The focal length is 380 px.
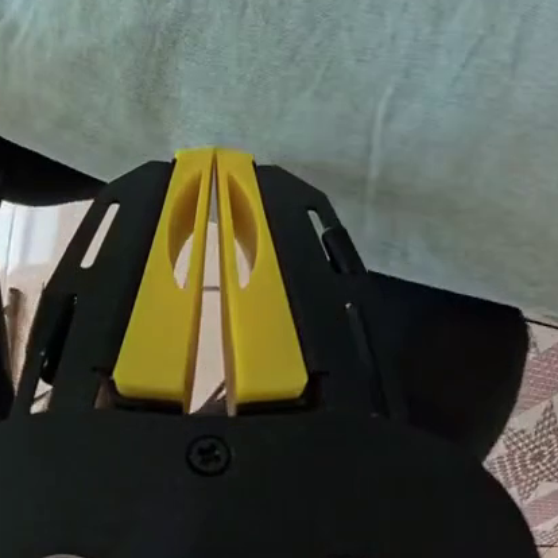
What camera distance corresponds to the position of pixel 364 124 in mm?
201

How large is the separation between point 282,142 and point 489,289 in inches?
5.96

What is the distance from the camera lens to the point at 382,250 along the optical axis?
0.718 feet

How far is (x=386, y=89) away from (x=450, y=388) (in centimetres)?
17.8

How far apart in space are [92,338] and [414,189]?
0.187 meters

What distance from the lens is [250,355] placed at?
7.2 centimetres

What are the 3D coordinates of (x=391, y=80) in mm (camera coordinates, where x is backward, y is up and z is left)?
(-191, 107, -68)

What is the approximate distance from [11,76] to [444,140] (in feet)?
1.160

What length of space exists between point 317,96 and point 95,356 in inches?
7.49

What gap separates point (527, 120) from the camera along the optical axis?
0.183m

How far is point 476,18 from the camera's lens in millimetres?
175

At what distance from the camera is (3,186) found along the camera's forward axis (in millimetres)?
420

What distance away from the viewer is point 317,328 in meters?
0.077

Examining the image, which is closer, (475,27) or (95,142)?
(475,27)

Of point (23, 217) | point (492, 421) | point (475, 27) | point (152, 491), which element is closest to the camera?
point (152, 491)

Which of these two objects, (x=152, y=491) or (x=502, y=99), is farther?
(x=502, y=99)

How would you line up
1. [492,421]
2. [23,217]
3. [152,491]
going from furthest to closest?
[23,217] > [492,421] > [152,491]

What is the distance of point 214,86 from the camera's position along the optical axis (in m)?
0.214

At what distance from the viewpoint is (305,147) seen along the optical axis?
212mm

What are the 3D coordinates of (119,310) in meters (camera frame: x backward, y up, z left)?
(-0.072, -0.007, 0.031)

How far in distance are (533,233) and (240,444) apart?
0.212 m

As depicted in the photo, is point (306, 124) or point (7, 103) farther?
point (7, 103)

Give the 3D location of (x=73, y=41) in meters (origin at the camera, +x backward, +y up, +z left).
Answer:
(-0.225, 0.179, 0.159)
